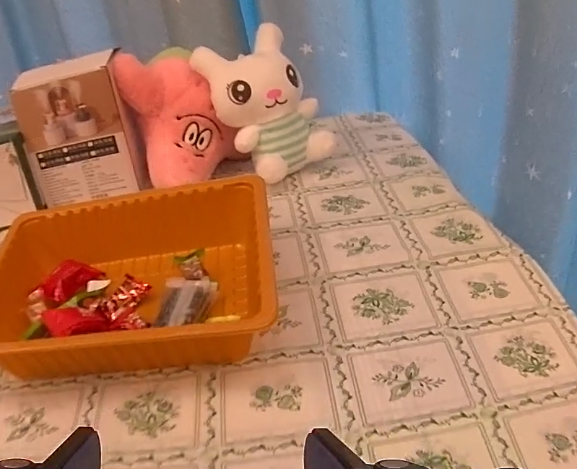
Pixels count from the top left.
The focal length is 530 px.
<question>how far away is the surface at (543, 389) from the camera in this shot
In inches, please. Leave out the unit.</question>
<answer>14.6</answer>
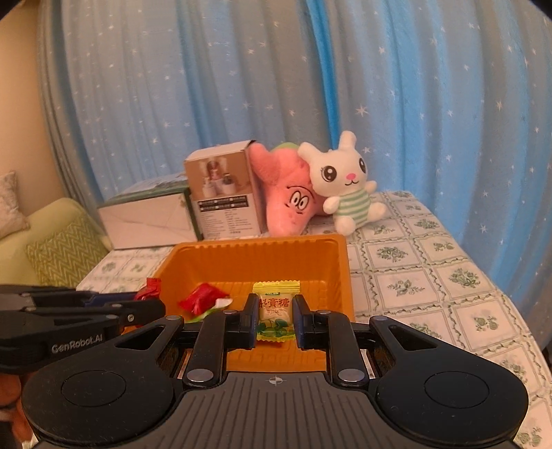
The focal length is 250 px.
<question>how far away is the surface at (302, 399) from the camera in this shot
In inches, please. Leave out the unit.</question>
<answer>1.9</answer>
